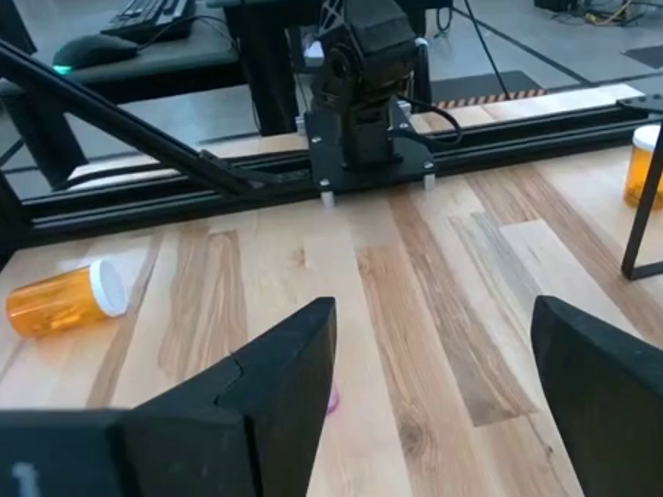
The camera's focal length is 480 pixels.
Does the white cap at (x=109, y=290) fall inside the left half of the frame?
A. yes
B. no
A. yes
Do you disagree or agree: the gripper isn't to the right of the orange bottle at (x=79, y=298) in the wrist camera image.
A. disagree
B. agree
A. disagree
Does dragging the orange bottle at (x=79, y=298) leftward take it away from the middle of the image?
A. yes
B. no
A. yes
